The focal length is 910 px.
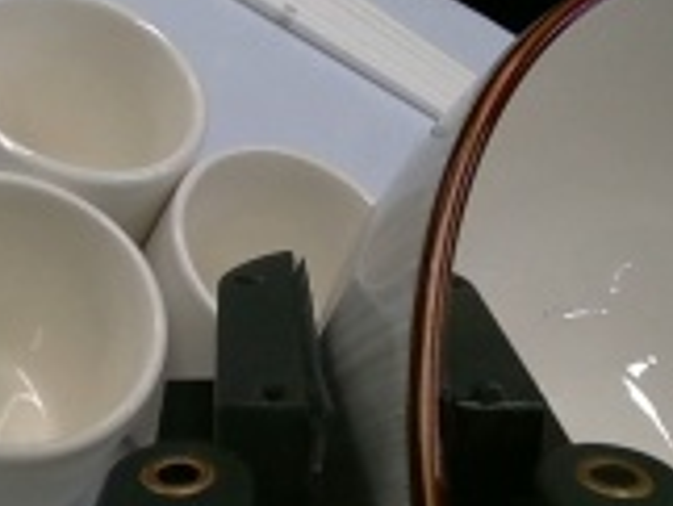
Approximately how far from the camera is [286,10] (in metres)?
0.375

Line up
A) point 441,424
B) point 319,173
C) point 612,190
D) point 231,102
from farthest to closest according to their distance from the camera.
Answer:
point 231,102, point 319,173, point 612,190, point 441,424

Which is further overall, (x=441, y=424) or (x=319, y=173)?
(x=319, y=173)

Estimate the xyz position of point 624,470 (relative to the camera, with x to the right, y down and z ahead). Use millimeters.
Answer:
(23, 18, 75)

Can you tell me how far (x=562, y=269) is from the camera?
17.3 centimetres

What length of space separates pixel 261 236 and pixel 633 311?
3.82 inches

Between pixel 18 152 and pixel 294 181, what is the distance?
71 mm

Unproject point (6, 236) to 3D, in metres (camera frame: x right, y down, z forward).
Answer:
(-0.070, -0.003, 0.185)

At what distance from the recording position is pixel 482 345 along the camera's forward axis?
87 mm

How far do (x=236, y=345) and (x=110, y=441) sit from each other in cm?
8.4

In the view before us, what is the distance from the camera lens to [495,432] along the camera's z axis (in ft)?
0.252

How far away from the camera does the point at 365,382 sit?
8.7cm

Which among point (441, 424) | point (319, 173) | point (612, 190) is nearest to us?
point (441, 424)

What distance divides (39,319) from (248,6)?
20.9 cm

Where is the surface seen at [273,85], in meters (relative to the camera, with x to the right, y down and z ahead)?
(-0.025, -0.064, 0.351)

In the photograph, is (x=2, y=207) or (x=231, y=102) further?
(x=231, y=102)

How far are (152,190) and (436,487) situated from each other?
0.138 metres

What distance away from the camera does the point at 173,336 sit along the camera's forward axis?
0.638 feet

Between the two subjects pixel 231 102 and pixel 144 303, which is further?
pixel 231 102

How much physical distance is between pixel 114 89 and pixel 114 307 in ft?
0.236

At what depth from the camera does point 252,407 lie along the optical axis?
0.079 metres

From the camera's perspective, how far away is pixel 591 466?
0.245 feet

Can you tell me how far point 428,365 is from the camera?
80 mm
